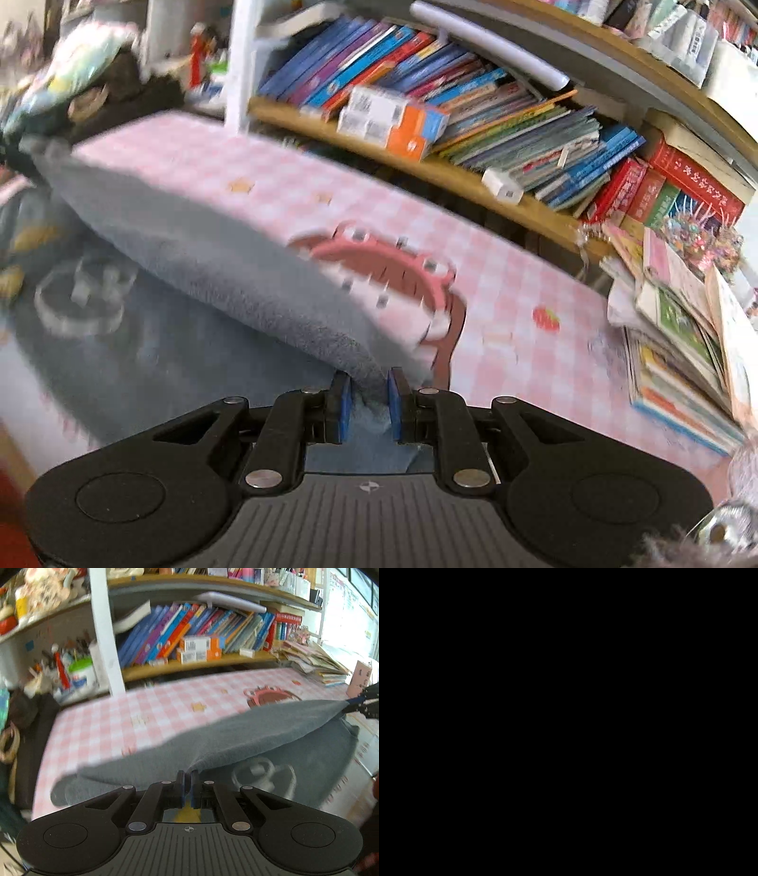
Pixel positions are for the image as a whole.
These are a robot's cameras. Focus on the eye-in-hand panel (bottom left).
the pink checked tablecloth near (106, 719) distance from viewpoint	38.9 cm
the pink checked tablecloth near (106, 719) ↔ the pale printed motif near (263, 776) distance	35.4 cm
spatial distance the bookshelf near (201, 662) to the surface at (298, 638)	52.1 cm
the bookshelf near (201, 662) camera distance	54.0 cm
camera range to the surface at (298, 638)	62.7 cm
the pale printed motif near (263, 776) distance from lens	26.0 cm
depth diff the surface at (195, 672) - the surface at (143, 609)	21.8 cm
